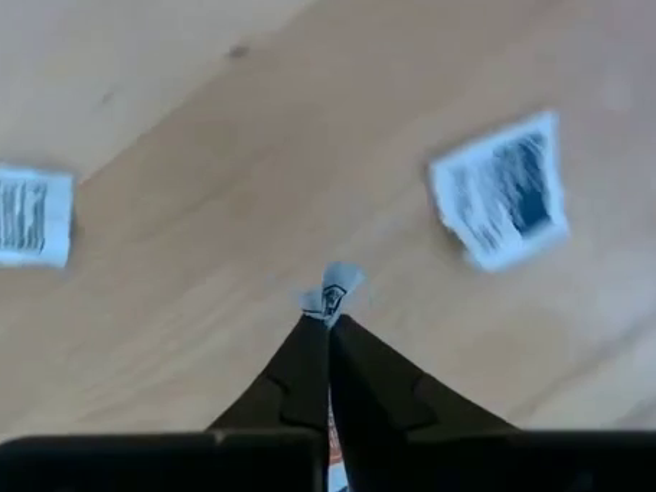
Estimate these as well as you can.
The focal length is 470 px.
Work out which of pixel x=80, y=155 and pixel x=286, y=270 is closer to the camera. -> pixel x=80, y=155
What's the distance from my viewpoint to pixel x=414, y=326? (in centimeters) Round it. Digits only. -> 18
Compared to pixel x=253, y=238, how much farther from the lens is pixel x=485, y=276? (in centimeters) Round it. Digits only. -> 3
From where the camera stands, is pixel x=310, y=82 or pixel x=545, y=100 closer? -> pixel x=310, y=82
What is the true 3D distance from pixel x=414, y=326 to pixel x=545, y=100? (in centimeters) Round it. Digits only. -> 9
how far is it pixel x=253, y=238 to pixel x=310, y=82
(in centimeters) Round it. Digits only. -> 5
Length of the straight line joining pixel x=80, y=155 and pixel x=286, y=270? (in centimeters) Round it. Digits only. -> 7
